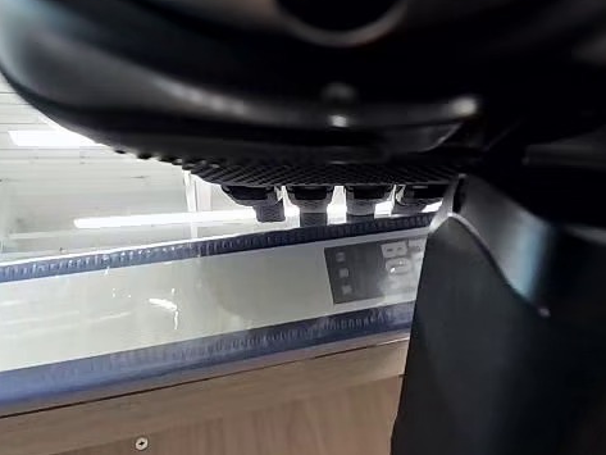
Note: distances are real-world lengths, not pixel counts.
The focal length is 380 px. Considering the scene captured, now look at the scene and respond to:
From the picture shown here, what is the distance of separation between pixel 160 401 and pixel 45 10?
0.344ft

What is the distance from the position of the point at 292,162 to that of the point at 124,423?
0.358ft

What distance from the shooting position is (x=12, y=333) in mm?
107

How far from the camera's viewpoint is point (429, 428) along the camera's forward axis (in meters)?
0.060

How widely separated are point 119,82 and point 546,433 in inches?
2.58

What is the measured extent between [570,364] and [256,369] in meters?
0.087

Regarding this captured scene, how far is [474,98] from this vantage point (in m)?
0.045

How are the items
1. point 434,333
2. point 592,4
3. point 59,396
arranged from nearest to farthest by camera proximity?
point 592,4 < point 434,333 < point 59,396

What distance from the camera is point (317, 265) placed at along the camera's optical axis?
0.369 feet

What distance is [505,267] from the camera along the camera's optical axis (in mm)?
45

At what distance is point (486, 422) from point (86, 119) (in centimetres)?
6.5

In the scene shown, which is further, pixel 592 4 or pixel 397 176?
pixel 397 176

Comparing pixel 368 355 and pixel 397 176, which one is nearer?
pixel 397 176

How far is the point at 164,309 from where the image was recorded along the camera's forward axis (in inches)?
4.34

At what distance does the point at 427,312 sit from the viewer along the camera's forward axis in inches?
2.42

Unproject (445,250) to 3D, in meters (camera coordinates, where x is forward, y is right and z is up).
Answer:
(0.057, 0.022, -0.004)

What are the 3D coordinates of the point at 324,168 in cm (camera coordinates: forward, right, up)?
(6.6, 0.4, 1.0)

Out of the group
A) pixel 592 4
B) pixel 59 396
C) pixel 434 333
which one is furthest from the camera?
pixel 59 396

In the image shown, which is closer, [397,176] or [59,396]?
[397,176]

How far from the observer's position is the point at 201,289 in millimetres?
113

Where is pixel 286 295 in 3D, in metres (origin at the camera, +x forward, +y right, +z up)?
(0.109, -0.005, -0.020)

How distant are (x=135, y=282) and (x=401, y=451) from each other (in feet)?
0.278

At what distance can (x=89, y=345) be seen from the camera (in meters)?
0.102
